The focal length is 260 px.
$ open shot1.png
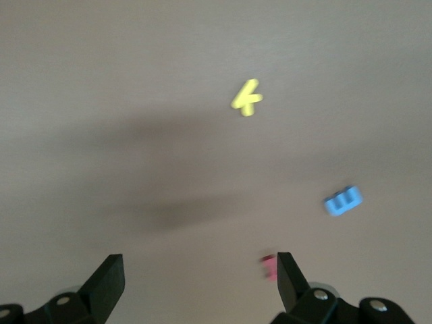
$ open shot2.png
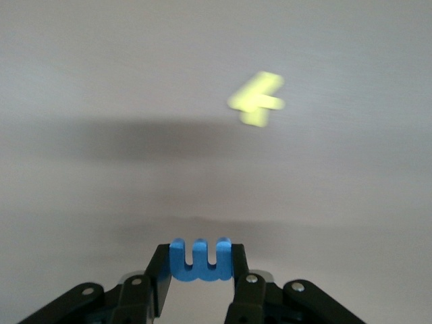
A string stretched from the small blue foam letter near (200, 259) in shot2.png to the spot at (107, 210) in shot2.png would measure 97 mm.
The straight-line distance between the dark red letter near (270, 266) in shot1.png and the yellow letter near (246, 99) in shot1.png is 202 mm.
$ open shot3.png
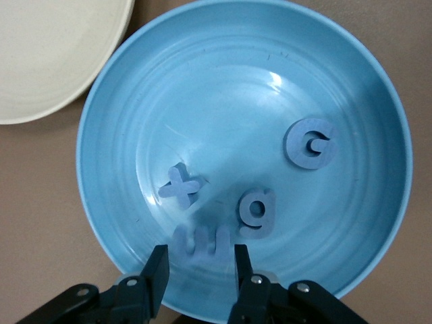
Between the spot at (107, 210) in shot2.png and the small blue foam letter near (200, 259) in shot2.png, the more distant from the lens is the spot at (107, 210) in shot2.png.
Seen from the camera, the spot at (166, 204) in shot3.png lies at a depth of 190 mm.
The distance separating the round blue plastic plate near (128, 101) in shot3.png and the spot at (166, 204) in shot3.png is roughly 76 mm.
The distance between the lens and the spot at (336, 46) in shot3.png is 141 mm.
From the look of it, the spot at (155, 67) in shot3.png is 167 mm from the camera.
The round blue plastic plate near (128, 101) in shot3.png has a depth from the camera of 174 mm.
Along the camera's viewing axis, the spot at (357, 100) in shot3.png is 152 mm out.
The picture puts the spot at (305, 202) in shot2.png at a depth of 197 mm.
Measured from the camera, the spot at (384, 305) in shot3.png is 183 mm away.
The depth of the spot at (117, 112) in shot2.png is 190 mm.
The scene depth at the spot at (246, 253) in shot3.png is 143 mm.
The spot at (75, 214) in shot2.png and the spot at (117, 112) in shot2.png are 88 mm apart.
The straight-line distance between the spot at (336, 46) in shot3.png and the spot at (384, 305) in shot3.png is 178 mm.
